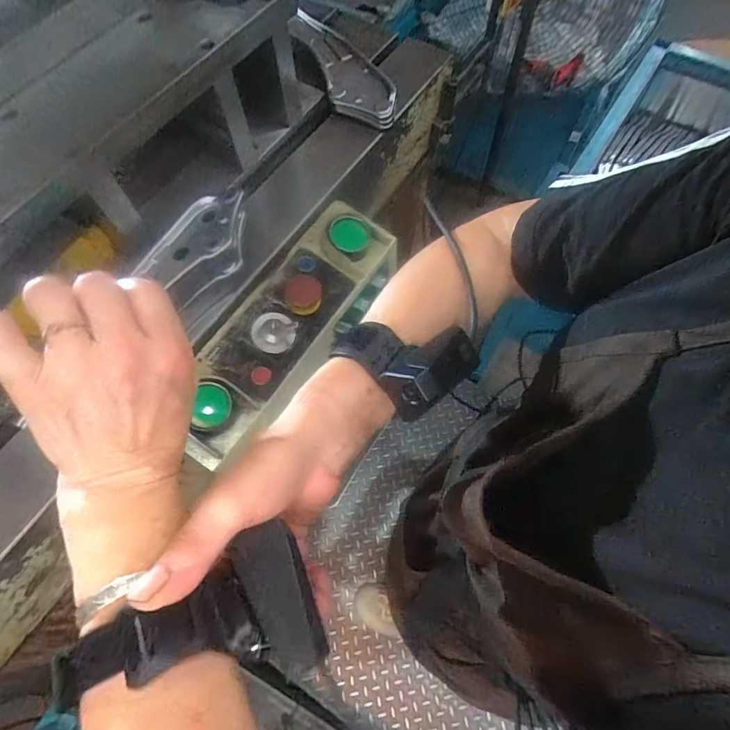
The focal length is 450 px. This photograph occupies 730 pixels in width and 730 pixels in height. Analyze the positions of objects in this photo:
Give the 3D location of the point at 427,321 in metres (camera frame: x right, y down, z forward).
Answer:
(0.045, -0.031, 0.321)

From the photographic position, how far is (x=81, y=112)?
1.894ft

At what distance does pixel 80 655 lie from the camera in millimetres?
188

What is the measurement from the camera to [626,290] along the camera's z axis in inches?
10.90

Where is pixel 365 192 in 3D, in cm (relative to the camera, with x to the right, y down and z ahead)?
(0.1, -40.3, 104.4)

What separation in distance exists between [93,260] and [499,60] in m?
1.565

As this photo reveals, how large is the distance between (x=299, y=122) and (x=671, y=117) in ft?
3.058

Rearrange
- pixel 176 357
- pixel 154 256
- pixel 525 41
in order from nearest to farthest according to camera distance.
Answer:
pixel 176 357, pixel 154 256, pixel 525 41

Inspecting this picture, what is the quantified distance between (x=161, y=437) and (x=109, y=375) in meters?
0.046

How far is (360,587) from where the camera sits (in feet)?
1.638

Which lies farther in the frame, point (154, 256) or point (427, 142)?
point (427, 142)

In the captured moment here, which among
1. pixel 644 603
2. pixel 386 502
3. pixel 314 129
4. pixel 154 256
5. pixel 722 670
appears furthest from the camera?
pixel 314 129

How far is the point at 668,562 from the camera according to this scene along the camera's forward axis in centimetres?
19.1

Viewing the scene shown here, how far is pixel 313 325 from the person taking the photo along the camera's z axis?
2.397 ft

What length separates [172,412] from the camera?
240 millimetres

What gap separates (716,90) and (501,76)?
2.512ft

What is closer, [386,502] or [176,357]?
[176,357]

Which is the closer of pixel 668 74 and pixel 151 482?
pixel 151 482

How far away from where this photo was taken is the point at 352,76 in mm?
864

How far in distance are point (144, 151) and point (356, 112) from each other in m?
0.386

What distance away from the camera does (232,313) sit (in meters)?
0.725

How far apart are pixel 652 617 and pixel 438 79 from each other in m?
1.050

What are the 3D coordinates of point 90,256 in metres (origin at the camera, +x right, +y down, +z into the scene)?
(-0.423, -0.167, 0.687)
